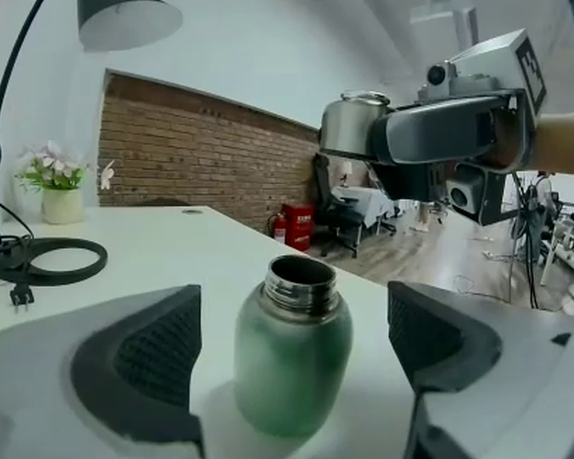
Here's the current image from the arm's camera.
How much distance separates the camera from the surface at 358,34?
About 2280 mm.
How much distance separates the camera from the green bottle near 292,353?
About 101 mm.
How much distance separates the camera from the surface at 148,73?
About 1017 mm.
How much distance separates the camera from the surface at 469,275?
About 2264 mm.
How much distance separates the camera from the surface at 170,56?
About 1055 mm.
How much distance separates the camera from the surface at 167,200?
About 1259 mm.
